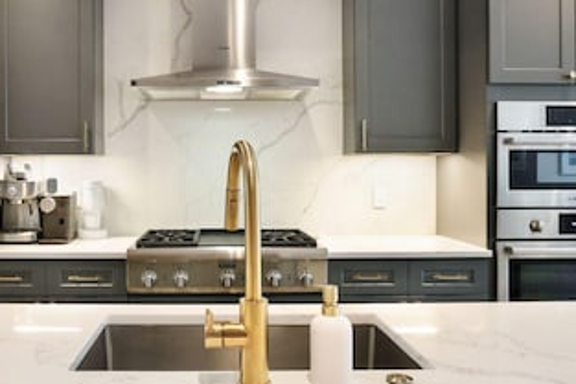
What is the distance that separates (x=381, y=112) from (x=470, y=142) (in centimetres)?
45

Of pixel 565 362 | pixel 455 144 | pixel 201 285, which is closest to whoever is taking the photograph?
pixel 565 362

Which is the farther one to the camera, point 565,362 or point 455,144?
point 455,144

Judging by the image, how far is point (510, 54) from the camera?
110 inches

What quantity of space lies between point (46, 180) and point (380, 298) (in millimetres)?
1832

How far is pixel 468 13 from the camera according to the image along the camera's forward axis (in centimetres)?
293

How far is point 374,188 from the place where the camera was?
337cm

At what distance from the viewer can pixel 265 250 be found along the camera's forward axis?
267 cm

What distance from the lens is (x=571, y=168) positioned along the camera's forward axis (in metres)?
2.82

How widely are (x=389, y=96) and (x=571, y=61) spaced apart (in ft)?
2.72

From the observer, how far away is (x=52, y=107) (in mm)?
2803

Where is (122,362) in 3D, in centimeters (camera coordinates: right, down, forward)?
(-41, 42, 137)

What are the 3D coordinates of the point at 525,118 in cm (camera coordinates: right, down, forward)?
(109, -35, 281)

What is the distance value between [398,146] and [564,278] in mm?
972

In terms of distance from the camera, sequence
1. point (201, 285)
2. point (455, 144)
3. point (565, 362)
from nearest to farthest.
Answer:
point (565, 362)
point (201, 285)
point (455, 144)

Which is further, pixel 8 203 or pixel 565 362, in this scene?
pixel 8 203

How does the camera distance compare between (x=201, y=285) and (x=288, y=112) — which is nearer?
(x=201, y=285)

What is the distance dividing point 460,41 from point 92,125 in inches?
76.4

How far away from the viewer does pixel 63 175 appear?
3131mm

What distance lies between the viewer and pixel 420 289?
2.77 metres

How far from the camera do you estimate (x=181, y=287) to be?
260 cm

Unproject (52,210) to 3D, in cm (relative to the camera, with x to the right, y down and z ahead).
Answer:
(-119, 9, 275)

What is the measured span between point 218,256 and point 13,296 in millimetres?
961
